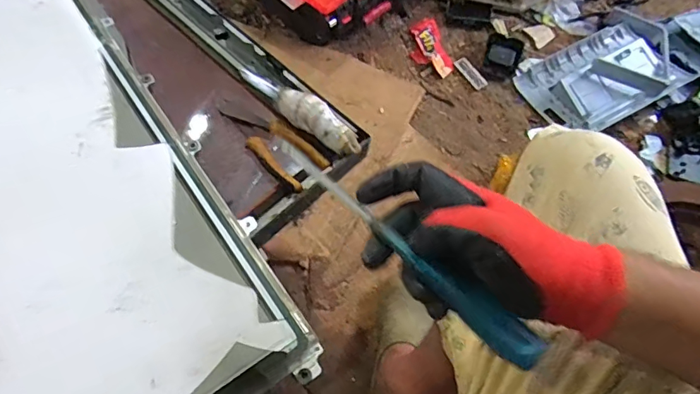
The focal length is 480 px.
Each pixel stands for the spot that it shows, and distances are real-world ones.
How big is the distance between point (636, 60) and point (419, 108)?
17.70 inches

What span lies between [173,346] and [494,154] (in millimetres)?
748

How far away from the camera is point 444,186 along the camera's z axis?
1.108ft

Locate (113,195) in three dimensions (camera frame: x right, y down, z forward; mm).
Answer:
(-234, -2, 472)

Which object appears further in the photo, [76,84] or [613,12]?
[613,12]

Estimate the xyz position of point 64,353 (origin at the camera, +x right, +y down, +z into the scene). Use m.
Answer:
(-0.237, 0.130, 0.396)

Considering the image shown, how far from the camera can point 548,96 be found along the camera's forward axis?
103.4 centimetres

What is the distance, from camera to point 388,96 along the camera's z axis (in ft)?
3.237

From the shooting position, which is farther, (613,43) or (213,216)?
(613,43)

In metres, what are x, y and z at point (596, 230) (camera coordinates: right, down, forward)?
(0.205, 0.028, 0.398)

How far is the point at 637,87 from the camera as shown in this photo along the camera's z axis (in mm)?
978

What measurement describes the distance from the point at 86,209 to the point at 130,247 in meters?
0.065

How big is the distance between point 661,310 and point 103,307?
1.397ft

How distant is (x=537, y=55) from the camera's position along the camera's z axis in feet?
3.561

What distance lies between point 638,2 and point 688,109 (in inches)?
11.82

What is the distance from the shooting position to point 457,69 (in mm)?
1063

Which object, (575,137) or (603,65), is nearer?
(575,137)

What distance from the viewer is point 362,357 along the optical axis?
0.781 m

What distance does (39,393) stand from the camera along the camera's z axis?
0.384 metres

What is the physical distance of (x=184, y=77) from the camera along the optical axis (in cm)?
115.4

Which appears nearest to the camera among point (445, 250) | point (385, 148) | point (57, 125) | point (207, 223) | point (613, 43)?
point (445, 250)

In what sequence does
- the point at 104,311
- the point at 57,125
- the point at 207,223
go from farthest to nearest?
the point at 57,125, the point at 207,223, the point at 104,311

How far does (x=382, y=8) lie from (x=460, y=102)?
11.16 inches
